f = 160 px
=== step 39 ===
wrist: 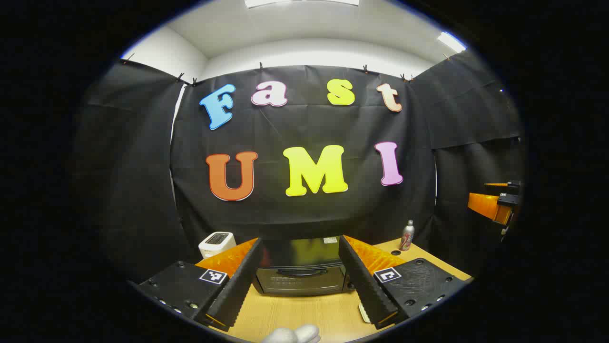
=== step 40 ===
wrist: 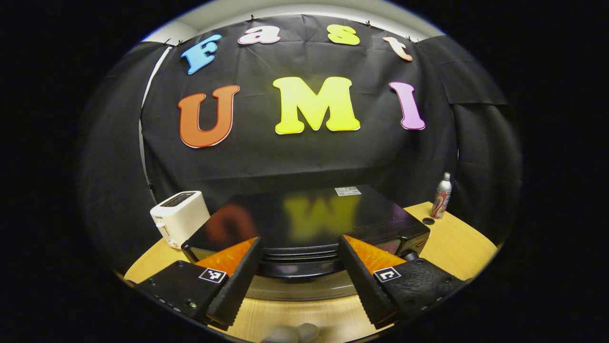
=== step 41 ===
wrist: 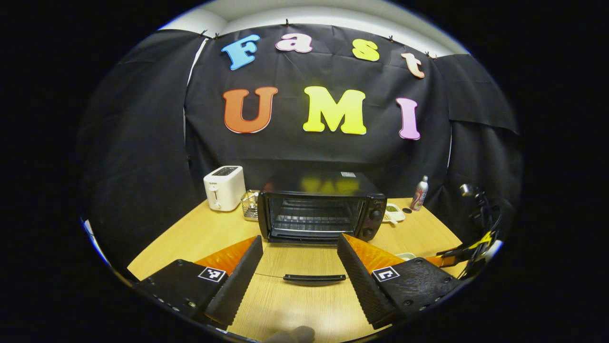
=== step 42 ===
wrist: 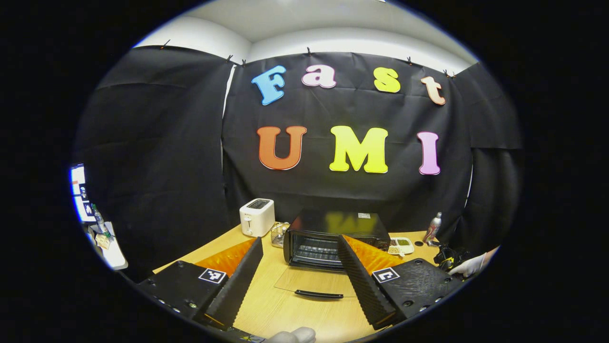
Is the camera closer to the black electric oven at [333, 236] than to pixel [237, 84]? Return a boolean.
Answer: True
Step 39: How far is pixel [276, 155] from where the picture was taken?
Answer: 75.7 centimeters
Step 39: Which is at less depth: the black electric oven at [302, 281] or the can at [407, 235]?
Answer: The black electric oven
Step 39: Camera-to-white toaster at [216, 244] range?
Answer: 47.6 centimeters
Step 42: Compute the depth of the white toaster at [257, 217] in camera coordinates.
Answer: 59.9 centimeters
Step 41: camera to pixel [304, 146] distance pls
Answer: 72.2 centimeters
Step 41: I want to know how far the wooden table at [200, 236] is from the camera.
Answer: 36.9 centimeters
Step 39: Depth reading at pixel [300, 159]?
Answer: 75.7 centimeters
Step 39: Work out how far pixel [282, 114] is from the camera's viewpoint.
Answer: 77.3 centimeters
